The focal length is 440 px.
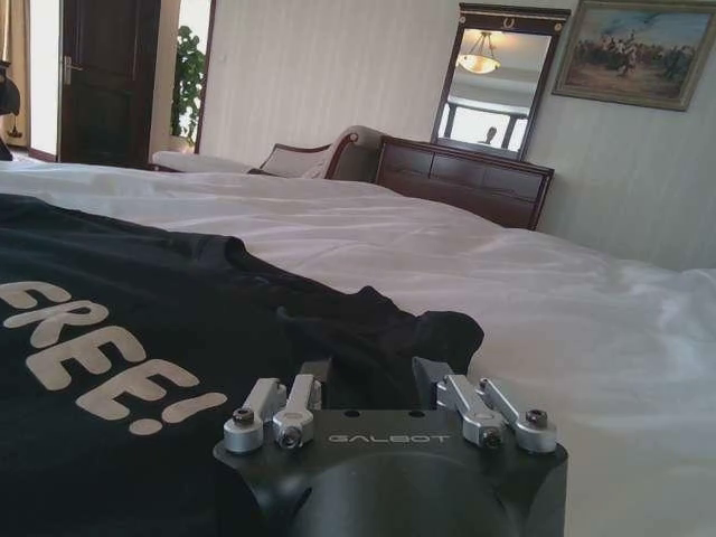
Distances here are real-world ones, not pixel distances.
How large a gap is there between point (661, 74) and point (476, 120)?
1152 millimetres

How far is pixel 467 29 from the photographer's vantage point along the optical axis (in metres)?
3.127

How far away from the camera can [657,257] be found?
2896mm

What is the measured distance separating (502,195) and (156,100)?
12.693 ft

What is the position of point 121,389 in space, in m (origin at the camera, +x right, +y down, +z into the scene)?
(-0.120, 0.061, 0.225)

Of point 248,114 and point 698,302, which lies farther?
point 248,114

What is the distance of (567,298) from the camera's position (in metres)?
0.575

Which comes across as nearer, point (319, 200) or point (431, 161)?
point (319, 200)

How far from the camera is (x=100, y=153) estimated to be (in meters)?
4.363

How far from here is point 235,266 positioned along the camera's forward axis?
40.7cm

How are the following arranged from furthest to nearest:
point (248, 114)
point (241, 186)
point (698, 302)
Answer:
point (248, 114) > point (241, 186) > point (698, 302)

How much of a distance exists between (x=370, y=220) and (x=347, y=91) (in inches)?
123.29

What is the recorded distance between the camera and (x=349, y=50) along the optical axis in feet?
11.717

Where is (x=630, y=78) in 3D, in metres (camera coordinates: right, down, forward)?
(1.796, -1.251, 2.800)

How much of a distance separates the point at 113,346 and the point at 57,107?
15.630 feet

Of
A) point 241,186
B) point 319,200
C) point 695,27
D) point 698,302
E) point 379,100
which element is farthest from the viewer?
point 379,100

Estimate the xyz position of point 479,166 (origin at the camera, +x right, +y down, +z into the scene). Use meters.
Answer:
(0.820, -0.686, 2.827)

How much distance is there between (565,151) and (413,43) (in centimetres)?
140.8

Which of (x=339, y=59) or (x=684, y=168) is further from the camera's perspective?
(x=339, y=59)

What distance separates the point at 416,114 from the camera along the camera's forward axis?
342.5cm

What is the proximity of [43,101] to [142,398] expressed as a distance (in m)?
5.011

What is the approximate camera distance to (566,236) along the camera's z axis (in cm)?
310.7

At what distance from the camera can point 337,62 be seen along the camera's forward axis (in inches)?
142.94
